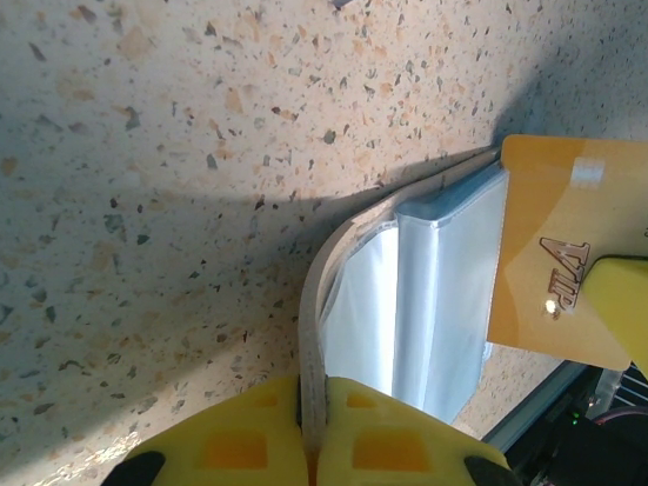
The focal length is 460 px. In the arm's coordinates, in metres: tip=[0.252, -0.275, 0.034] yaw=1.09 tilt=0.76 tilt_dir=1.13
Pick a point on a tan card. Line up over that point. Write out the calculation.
Tan card: at (587, 200)
Going straight down, the gripper lands at: (243, 347)
Error right in the image ≈ 0.113 m
Error up in the image ≈ 0.016 m
Image right, in the arm's axes = (cos(yaw), sin(yaw)) = (cos(1.09), sin(1.09)) = (0.462, 0.887)
Image up, in the arm's axes = (-sin(yaw), cos(yaw)) = (-0.887, 0.462)
Move = error right · image right + error up · image up = 0.113 · (0.462, 0.887) + 0.016 · (-0.887, 0.462) = (0.038, 0.108) m
New position = tip + move = (0.252, -0.275) + (0.038, 0.108) = (0.290, -0.167) m
Distance to move = √(0.038² + 0.108²) = 0.114 m
Lined up before the move (within 0.02 m)? 0.114 ≥ 0.02, so no
